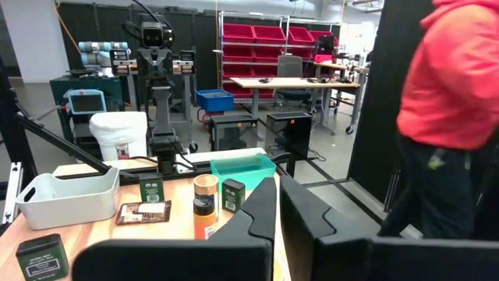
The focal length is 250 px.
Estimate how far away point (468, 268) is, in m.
0.036
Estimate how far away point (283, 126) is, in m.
2.904
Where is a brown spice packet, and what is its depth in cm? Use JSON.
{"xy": [150, 211], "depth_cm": 64.1}
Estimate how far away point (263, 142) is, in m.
3.168
